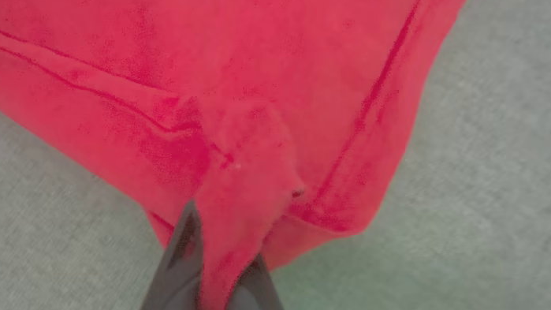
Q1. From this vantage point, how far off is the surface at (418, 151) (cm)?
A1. about 17.3 cm

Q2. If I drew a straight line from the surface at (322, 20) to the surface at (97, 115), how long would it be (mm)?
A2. about 98 mm

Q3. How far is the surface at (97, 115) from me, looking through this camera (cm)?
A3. about 13.9 cm

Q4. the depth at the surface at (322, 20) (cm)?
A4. about 16.1 cm

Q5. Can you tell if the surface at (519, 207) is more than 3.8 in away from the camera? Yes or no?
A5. yes

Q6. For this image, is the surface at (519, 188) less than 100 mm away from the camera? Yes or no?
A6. no

